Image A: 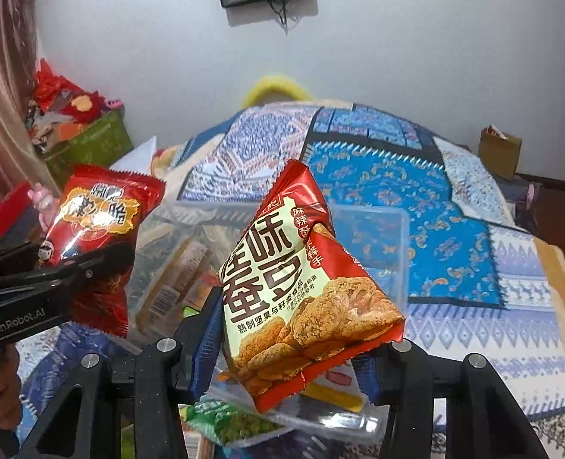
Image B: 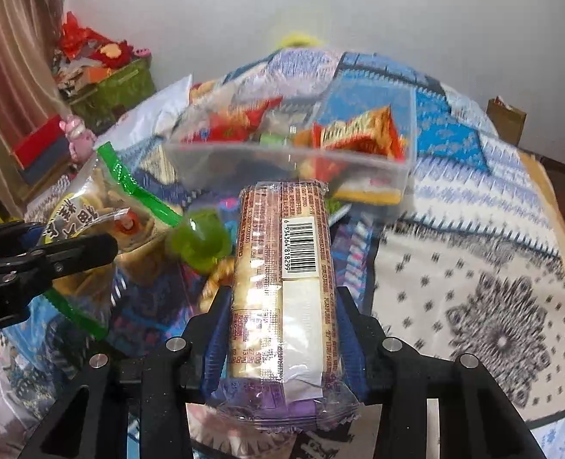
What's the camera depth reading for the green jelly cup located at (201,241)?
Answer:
About 20 centimeters
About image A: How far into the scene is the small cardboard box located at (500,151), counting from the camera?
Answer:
About 81 centimeters
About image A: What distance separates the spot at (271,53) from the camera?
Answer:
About 104 centimeters
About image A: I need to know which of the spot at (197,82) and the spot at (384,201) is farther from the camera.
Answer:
The spot at (197,82)
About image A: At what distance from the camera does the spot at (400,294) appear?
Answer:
About 14 centimeters
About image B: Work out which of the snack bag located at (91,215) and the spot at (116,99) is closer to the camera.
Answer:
The snack bag located at (91,215)
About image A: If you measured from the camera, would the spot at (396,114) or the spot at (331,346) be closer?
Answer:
The spot at (331,346)
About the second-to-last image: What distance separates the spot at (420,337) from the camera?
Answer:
About 19 centimeters
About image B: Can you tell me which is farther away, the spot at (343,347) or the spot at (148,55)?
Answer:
The spot at (148,55)
